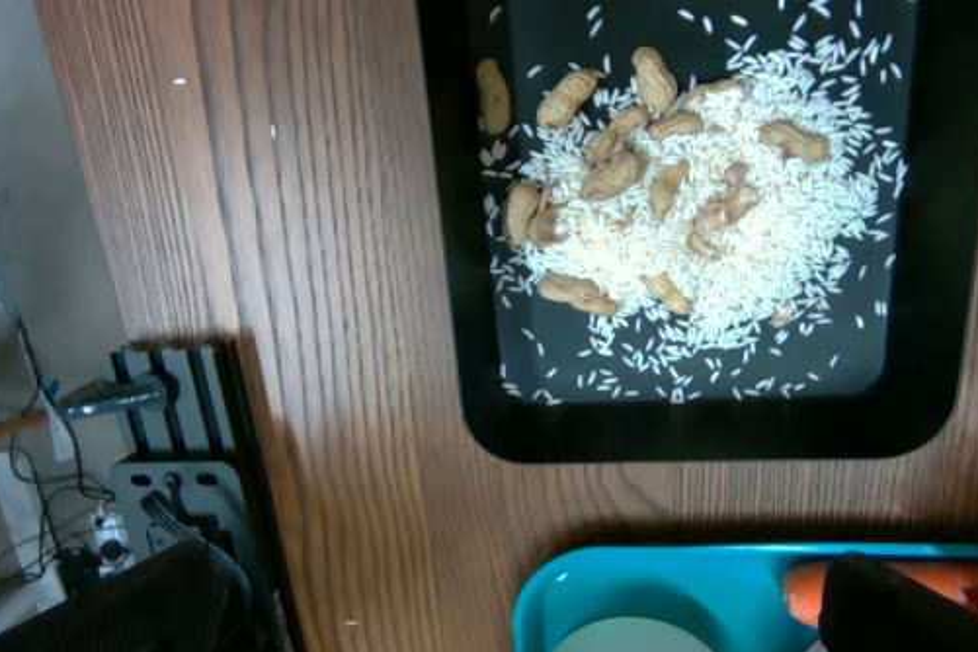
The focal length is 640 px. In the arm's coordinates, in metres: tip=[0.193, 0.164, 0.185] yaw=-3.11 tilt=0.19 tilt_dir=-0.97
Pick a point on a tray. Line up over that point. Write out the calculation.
Tray: at (705, 588)
Where the gripper would land: (566, 307)
Offset right in the picture ~ 0.074 m
Offset up in the picture ~ -0.141 m
Picture right, in the arm's axes = (cos(yaw), sin(yaw)) = (cos(-3.11), sin(-3.11)) = (-1.000, -0.032)
Picture up, in the arm's axes = (-sin(yaw), cos(yaw)) = (0.032, -1.000)
Move = offset right * picture right + offset up * picture up = 0.074 * (-1.000, -0.032) + (-0.141) * (0.032, -1.000) = (-0.079, 0.139) m
New position = tip + move = (0.193, 0.164) + (-0.079, 0.139) = (0.114, 0.303) m
Distance to move = sqrt((-0.079)**2 + 0.139**2) = 0.160 m
Lined up to begin with (within 0.02 m)? 0.160 >= 0.02, so no
